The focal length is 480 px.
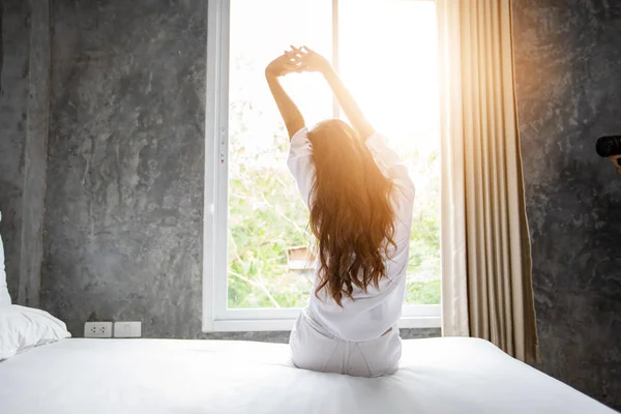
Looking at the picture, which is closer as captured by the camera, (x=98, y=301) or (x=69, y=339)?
(x=69, y=339)

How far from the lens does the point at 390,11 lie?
9.07 feet

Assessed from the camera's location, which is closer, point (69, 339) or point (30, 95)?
point (69, 339)

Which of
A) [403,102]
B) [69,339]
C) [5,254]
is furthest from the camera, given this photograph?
[403,102]

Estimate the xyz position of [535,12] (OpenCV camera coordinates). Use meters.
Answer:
(1.25, -1.08, 2.66)

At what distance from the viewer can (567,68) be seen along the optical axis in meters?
2.64

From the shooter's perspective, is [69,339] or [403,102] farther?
[403,102]

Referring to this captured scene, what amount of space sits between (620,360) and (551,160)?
1119 millimetres

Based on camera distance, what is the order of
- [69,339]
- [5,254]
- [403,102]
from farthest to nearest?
[403,102]
[5,254]
[69,339]

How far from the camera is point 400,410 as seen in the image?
1.11 m

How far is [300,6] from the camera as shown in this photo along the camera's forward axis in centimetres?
275

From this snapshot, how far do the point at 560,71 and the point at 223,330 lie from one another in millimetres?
2306

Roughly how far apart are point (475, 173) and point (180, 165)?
5.09 feet

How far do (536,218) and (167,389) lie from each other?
6.98ft

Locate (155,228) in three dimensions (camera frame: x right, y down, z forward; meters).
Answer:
(-0.81, 0.11, 2.49)

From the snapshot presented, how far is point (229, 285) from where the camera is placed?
8.55ft

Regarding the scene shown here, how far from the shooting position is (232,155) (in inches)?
105

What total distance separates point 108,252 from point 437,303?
1.79 metres

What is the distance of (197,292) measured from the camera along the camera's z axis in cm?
248

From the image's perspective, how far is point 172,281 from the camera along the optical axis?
248 centimetres

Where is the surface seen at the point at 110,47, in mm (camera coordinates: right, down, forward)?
(-1067, -852, 2549)

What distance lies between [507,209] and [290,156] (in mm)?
1421

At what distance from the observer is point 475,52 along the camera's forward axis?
8.39ft
